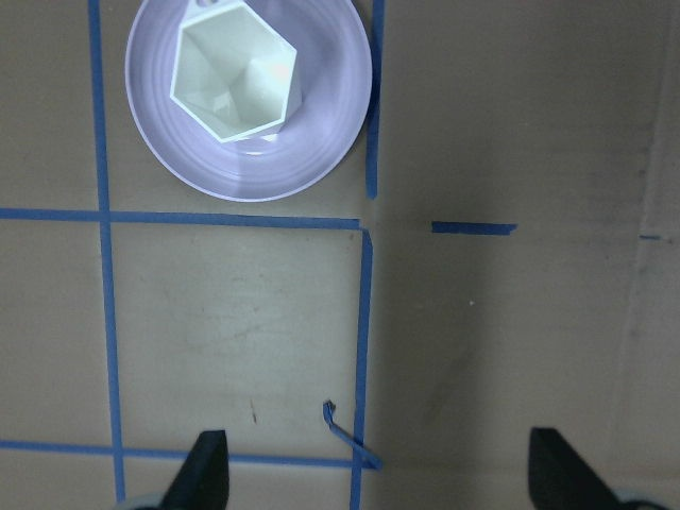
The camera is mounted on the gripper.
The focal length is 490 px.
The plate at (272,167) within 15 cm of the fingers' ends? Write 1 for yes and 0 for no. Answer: 0
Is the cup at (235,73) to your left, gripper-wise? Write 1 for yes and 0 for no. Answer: 1
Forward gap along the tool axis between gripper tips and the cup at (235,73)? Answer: Approx. 27.4 cm.
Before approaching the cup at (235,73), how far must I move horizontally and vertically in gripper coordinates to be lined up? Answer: Left by 10.3 cm, up by 18.4 cm.
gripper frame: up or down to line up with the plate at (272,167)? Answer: Up.
